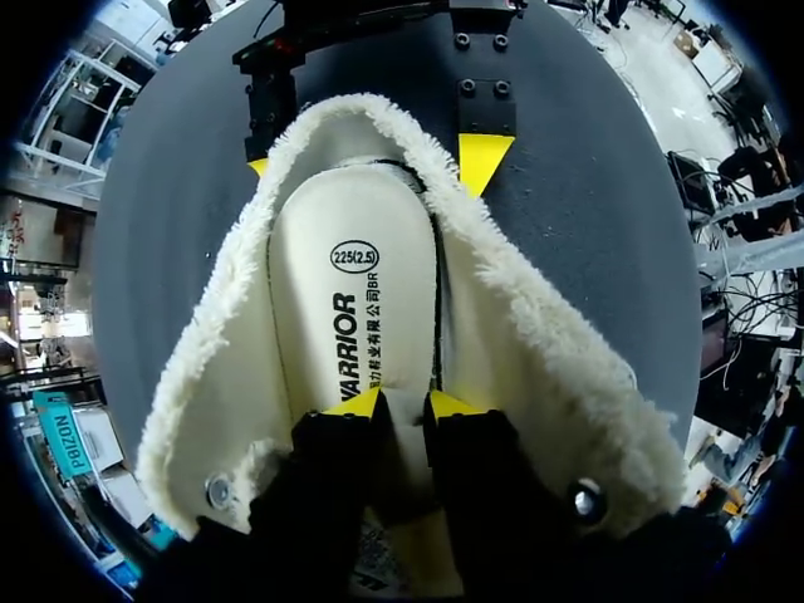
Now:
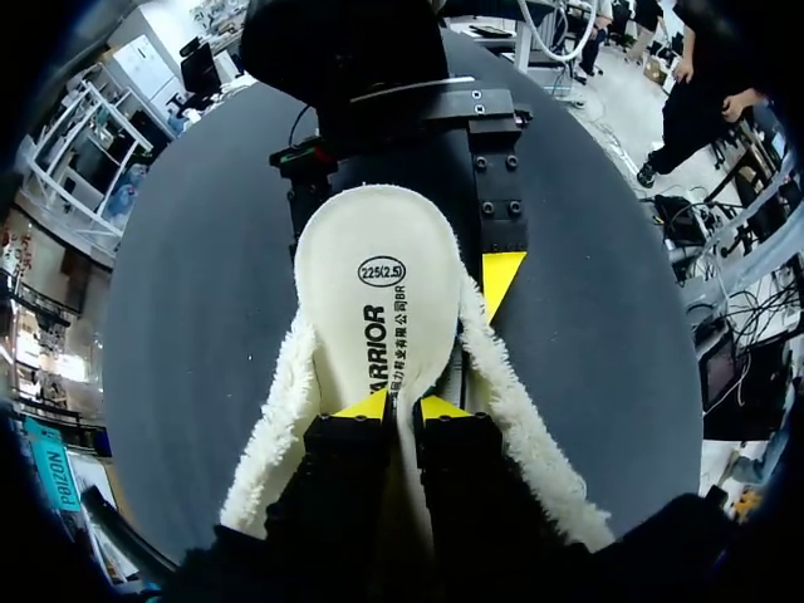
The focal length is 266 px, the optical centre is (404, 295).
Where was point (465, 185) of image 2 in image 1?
[446, 73]
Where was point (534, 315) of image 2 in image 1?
[523, 211]
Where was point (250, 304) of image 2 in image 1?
[216, 205]
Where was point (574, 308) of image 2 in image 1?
[571, 212]
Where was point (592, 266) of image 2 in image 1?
[594, 173]
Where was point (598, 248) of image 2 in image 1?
[602, 156]
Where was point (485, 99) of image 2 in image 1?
out of view
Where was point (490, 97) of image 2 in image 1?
out of view
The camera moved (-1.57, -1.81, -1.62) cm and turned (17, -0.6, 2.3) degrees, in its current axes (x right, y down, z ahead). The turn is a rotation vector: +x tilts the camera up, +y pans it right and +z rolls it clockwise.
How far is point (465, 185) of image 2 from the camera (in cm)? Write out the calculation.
Same point in image 1: (446, 73)
Lens distortion: too large to triangulate
Estimated depth ≈ 16.1 cm
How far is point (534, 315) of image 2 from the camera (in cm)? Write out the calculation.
Same point in image 1: (523, 211)
Lens distortion: too large to triangulate
Estimated depth ≈ 13.2 cm
